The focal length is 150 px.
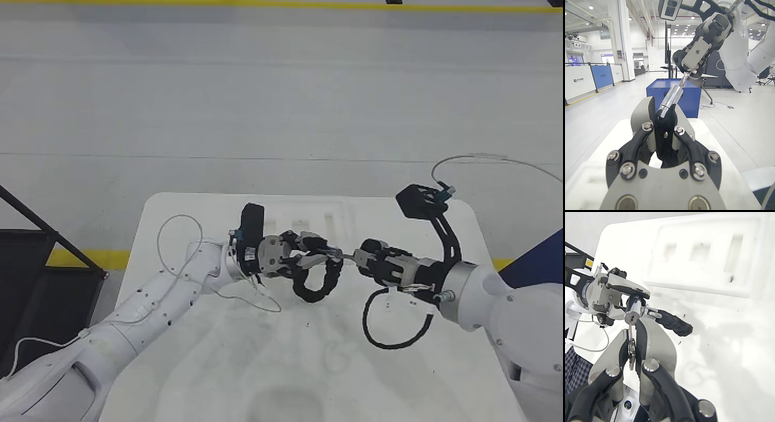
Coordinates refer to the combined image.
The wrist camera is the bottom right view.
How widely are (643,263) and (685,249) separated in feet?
0.495

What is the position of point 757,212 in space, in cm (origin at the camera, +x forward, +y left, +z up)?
(40.0, -21.0, 25.0)

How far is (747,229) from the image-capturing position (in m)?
0.408

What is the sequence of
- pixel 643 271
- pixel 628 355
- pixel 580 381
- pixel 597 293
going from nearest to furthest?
pixel 628 355
pixel 597 293
pixel 643 271
pixel 580 381

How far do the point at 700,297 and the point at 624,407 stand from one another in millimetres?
700

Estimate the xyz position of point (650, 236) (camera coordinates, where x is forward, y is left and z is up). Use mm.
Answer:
(519, 67, 274)

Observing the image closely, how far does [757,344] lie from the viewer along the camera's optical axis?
1.303 ft

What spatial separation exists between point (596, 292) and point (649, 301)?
0.284m

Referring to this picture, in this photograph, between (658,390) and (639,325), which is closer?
(658,390)

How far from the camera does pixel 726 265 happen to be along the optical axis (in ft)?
1.372

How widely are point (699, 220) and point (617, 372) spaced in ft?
1.622

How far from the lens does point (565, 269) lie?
231 millimetres

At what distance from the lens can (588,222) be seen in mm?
1481

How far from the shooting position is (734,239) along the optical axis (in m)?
0.419

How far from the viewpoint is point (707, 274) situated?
1.407 ft

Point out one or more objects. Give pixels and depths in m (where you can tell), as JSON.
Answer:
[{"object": "silver key", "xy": [631, 348], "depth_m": 0.111}, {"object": "white foam tray", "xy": [708, 254], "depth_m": 0.439}, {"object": "keyhole", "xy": [632, 318]}]

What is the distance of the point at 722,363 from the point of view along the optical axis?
0.416m

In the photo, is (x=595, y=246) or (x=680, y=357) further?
(x=595, y=246)
